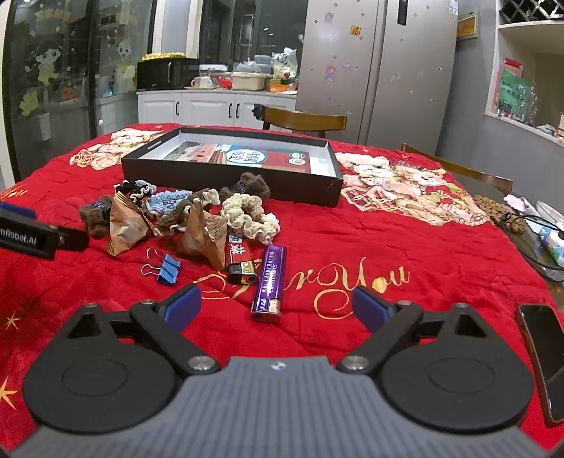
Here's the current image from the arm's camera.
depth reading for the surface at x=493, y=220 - 396 mm
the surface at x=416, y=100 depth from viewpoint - 1265 mm
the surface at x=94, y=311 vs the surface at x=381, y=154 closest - The surface at x=94, y=311
